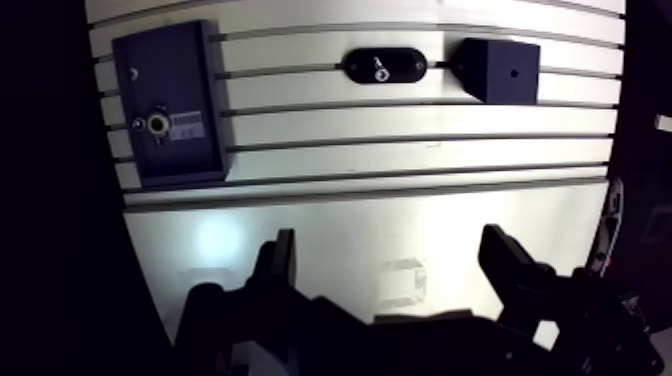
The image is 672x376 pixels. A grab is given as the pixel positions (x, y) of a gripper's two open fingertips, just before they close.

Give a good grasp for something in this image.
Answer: [[398, 89], [399, 41]]

